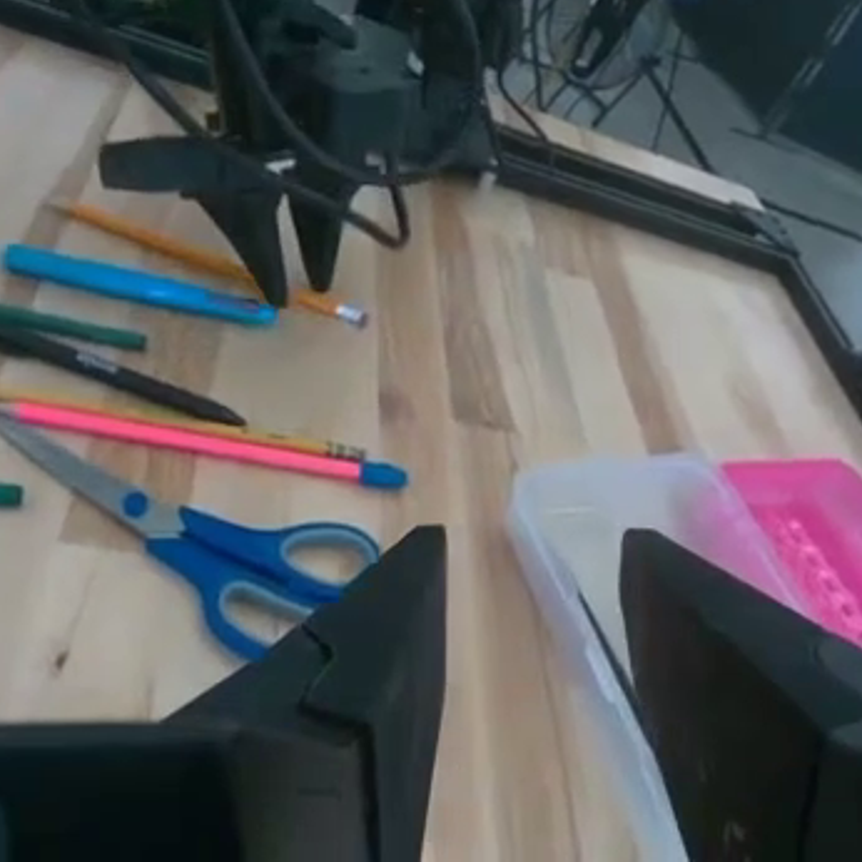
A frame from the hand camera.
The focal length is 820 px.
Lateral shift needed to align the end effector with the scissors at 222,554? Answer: left 108 millimeters
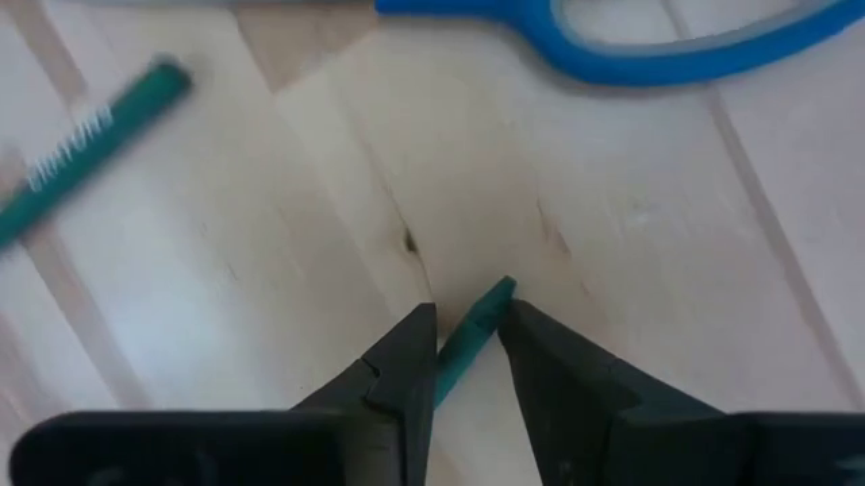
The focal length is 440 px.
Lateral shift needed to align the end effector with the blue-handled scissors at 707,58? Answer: right 39 millimeters
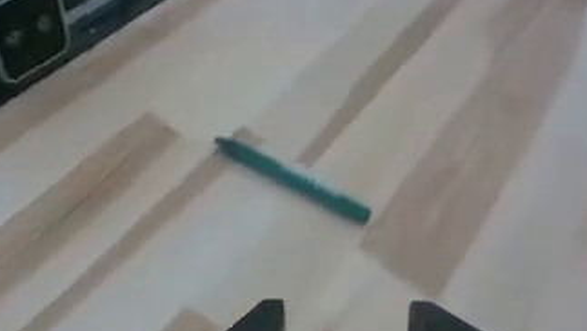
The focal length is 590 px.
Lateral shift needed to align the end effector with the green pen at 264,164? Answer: left 25 millimeters
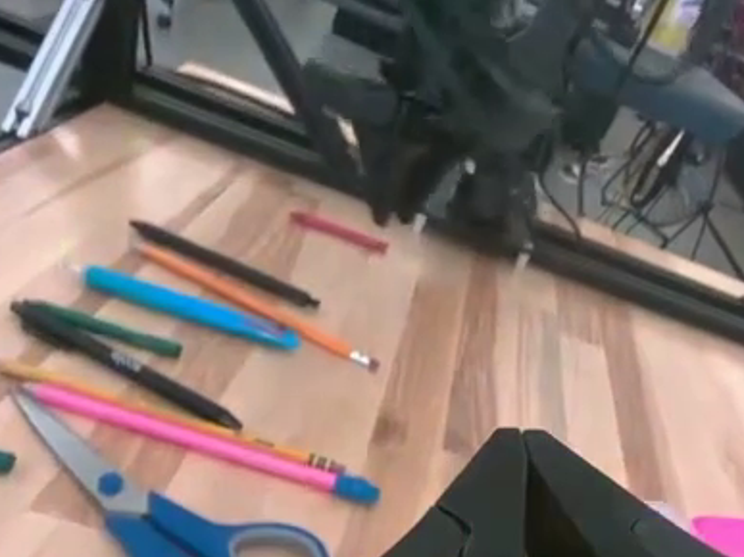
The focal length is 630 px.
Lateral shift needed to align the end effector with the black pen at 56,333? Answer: left 231 millimeters
